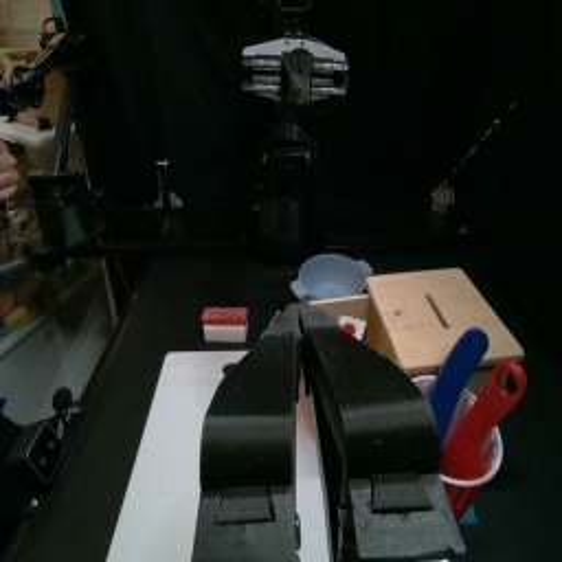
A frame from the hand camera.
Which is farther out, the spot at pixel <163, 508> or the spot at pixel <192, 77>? the spot at pixel <192, 77>
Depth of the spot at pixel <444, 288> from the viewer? about 49.3 cm
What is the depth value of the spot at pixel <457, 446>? about 34.3 cm
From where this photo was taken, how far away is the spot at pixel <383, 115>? about 87.9 cm
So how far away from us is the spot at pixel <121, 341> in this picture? about 58.9 cm
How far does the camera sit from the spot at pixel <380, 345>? about 47.0 cm
